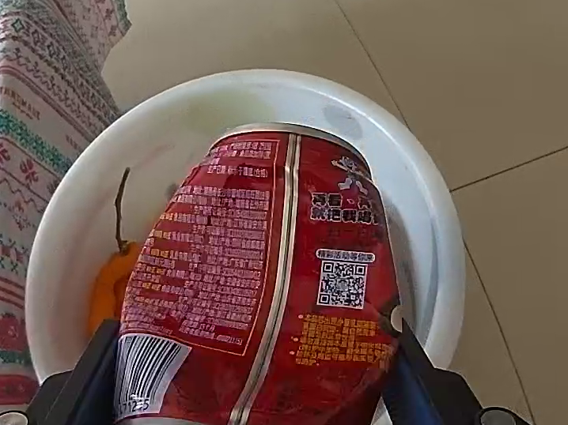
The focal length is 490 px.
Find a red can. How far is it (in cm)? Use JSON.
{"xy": [258, 319], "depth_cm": 9.8}
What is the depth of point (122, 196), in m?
0.25
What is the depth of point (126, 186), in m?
0.25
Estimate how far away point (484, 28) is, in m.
0.59
